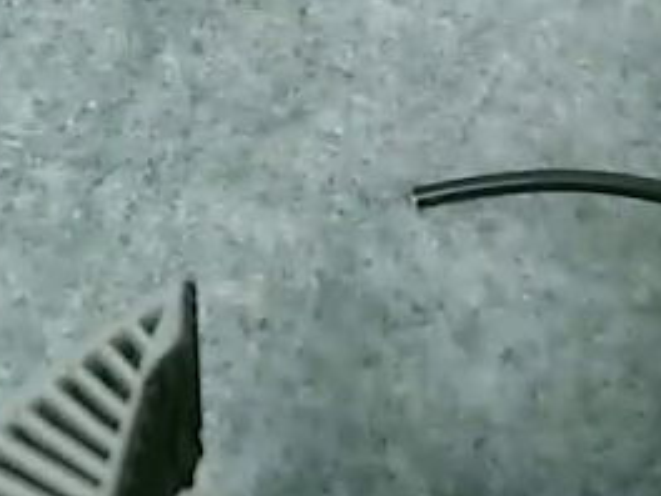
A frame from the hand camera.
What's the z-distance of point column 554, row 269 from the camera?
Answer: The camera is 6.8 inches from point column 554, row 269.
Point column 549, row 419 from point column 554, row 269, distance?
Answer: About 0.9 inches, straight-line.
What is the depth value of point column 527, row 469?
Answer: The depth is 6.4 inches.
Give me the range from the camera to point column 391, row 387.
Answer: 6.5 inches.
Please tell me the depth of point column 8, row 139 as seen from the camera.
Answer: Estimated at 6.9 inches.
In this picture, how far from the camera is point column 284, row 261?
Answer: 6.7 inches, roughly.
